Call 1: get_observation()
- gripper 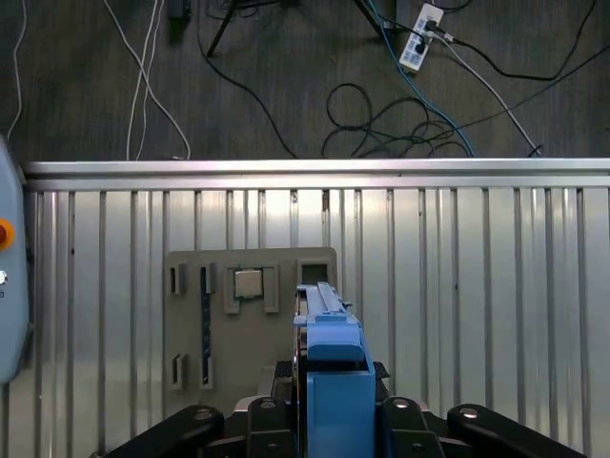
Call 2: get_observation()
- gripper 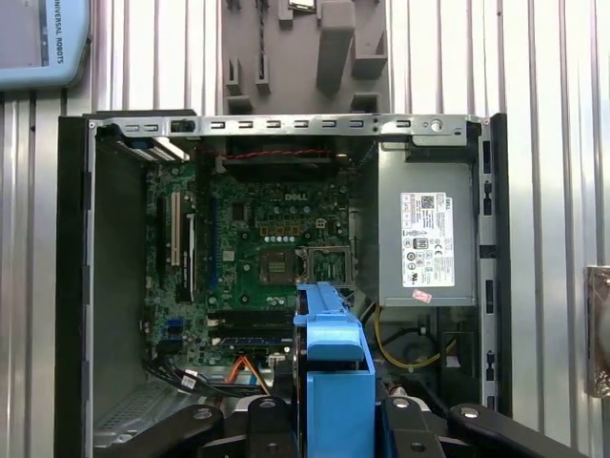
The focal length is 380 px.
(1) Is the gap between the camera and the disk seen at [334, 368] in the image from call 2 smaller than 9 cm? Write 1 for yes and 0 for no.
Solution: 0
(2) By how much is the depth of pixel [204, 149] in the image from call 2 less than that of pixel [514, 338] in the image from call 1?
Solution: 7.0 cm.
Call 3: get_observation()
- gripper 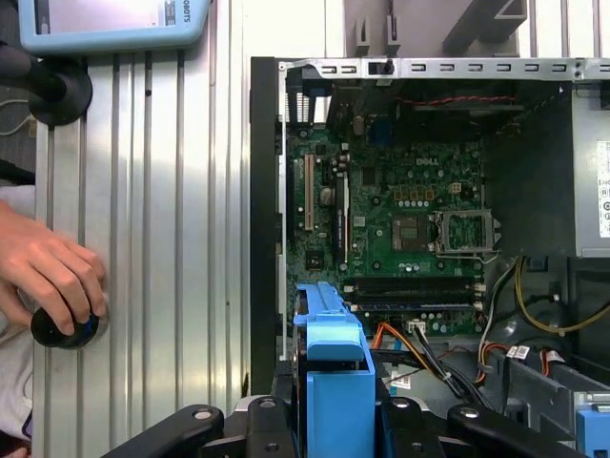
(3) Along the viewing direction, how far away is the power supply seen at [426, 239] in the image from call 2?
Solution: Approx. 31.1 cm.
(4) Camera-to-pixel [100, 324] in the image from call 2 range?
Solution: Approx. 31.9 cm.
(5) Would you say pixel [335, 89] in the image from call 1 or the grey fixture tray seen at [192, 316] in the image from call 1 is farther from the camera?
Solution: Pixel [335, 89] in the image from call 1.
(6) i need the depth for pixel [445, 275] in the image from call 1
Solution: Approx. 47.0 cm.
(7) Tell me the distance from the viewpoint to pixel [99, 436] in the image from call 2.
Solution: Approx. 31.4 cm.
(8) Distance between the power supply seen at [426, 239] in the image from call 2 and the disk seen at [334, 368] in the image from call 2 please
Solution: Approx. 21.4 cm.
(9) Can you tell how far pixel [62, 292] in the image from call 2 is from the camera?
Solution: Approx. 29.5 cm.
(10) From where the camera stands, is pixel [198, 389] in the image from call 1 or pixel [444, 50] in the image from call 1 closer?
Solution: Pixel [198, 389] in the image from call 1.
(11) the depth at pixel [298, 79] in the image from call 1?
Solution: Approx. 133.3 cm.
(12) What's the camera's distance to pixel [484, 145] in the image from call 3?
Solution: Approx. 44.4 cm.
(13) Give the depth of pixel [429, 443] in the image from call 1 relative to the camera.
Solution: Approx. 9.1 cm.
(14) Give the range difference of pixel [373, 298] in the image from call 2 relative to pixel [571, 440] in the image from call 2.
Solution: Approx. -12.9 cm.
